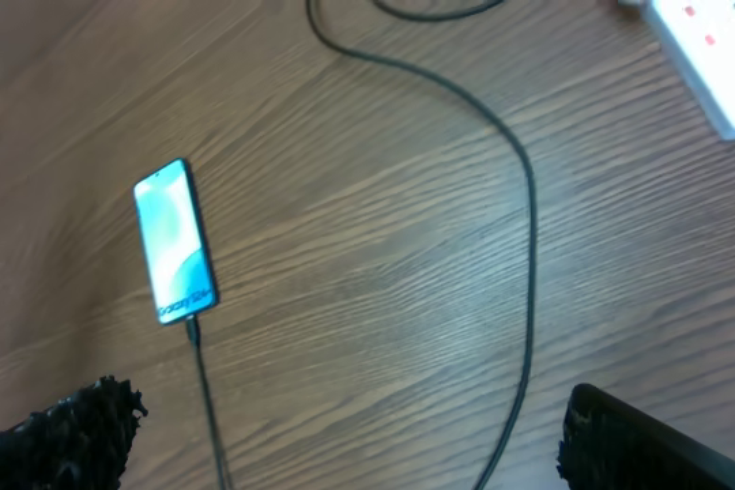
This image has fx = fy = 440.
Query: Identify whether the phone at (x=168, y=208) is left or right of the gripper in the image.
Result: Left.
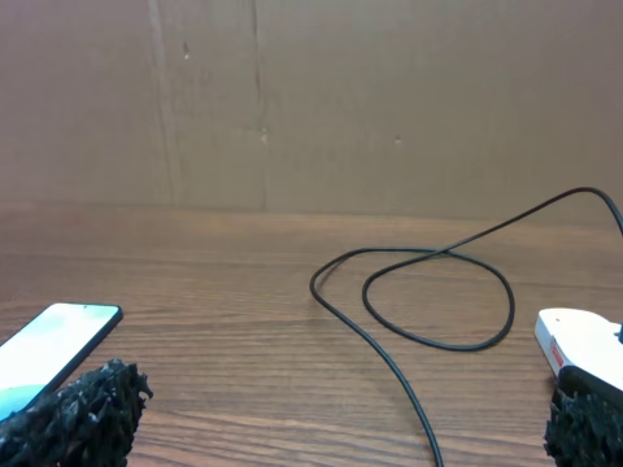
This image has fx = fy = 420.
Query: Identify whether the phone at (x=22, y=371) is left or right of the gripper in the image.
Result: Left.
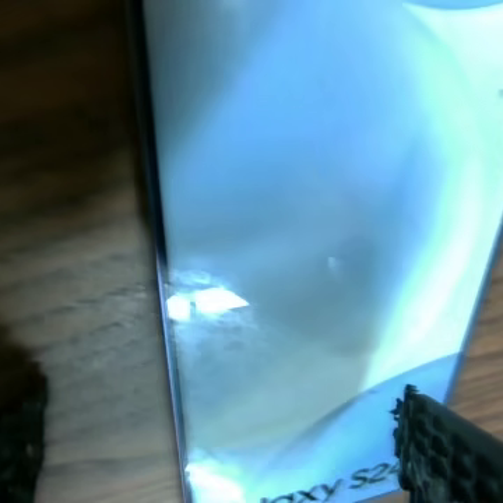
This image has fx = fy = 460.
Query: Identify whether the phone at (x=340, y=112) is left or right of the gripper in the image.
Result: Right.
